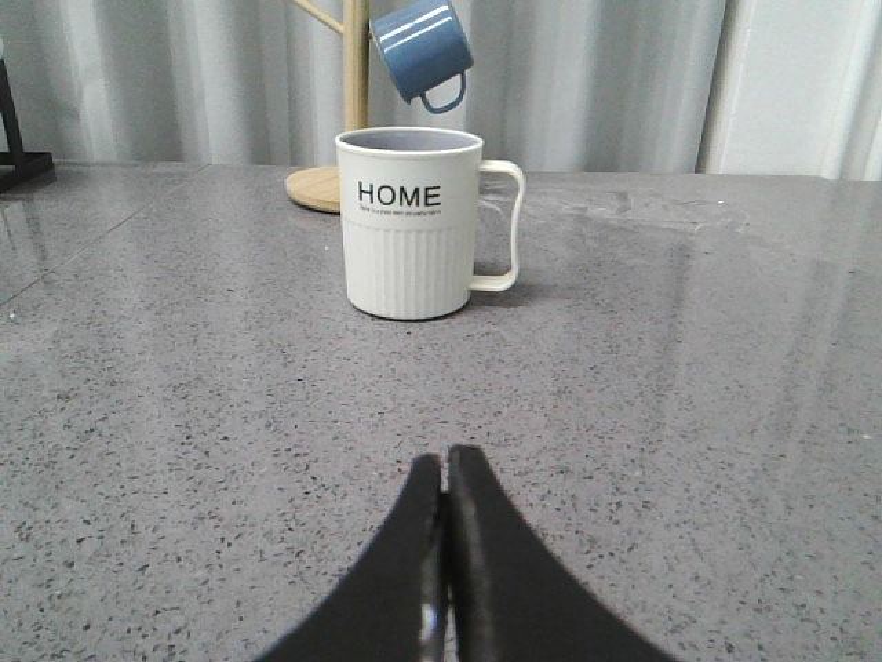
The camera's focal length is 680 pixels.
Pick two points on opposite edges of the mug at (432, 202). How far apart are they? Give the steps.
Actual size ≈ 11.7 cm
Edge pixels: (427, 129), (441, 315)
Apparent size = sqrt((441 - 427)^2 + (315 - 129)^2) = 187 px
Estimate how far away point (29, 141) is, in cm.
76.8
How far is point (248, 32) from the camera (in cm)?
73.7
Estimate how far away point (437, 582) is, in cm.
7.9
